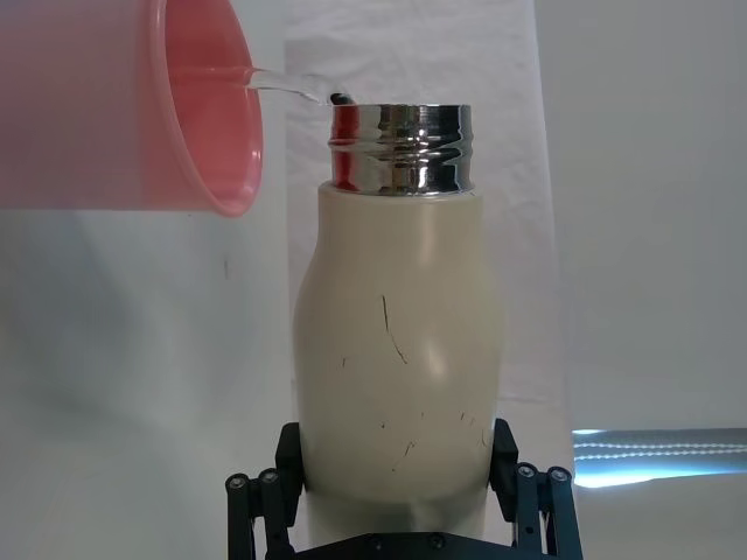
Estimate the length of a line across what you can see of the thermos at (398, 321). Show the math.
Actual size: about 11.7 cm
Endpoints: (385, 503), (414, 105)
Apparent size = sqrt((414 - 385)^2 + (503 - 105)^2) = 399 px
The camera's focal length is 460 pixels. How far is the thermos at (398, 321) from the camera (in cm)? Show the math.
Distance = focal length * actual size / apparent size = 460 * 11.7 / 399 = 13.5 cm
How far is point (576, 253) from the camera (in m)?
0.796
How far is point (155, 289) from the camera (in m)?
0.241
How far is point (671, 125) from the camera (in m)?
0.760
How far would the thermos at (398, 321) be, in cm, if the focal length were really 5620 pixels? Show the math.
Distance = focal length * actual size / apparent size = 5620 * 11.7 / 399 = 164.8 cm
